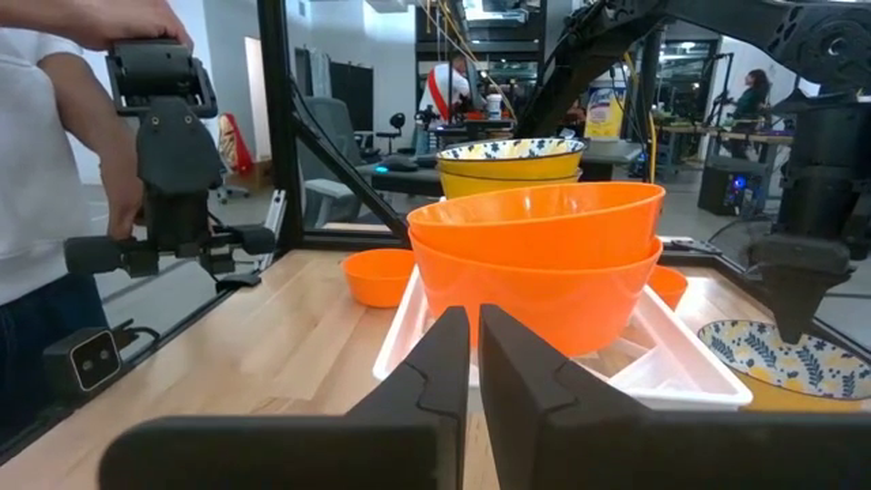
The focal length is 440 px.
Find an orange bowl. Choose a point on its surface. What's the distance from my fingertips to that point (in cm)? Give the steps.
Where the fingertips would meet: at (474, 323), depth: about 10.9 cm
Orange bowl: at (573, 305), depth: about 16.6 cm
Ahead = object depth - fingertip depth = 16.6 - 10.9 = 5.7 cm
Right of the fingertips: about 4.3 cm
Down from the fingertips: about 0.3 cm
Straight-line distance = sqrt(ahead^2 + right^2 + down^2) = sqrt(5.7^2 + 4.3^2 + 0.3^2) = 7.1 cm
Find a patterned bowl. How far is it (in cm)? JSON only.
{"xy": [809, 368], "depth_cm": 39.0}
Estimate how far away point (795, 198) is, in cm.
36.8
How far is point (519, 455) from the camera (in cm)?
7.1
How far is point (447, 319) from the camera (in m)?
0.094
